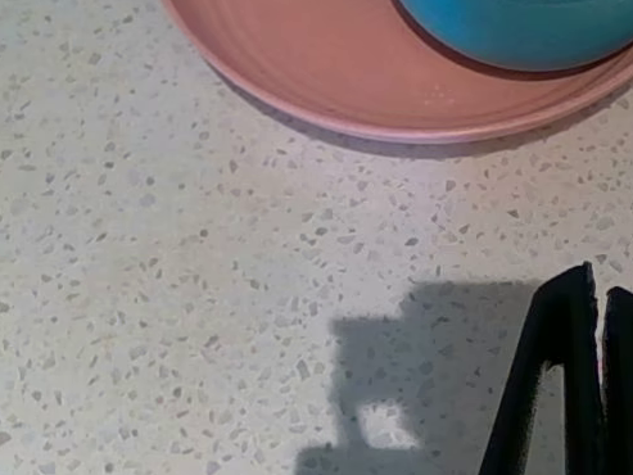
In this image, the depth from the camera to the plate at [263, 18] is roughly 0.314 m.
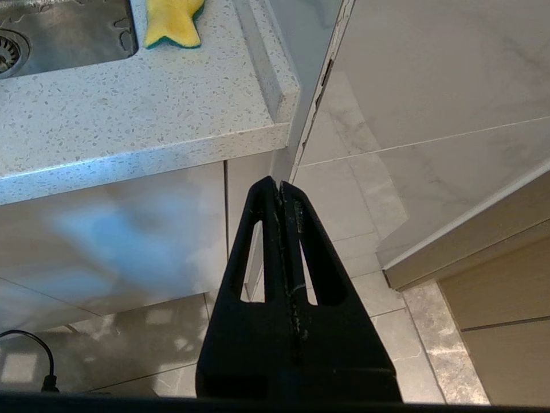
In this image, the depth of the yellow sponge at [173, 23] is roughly 0.310 m.
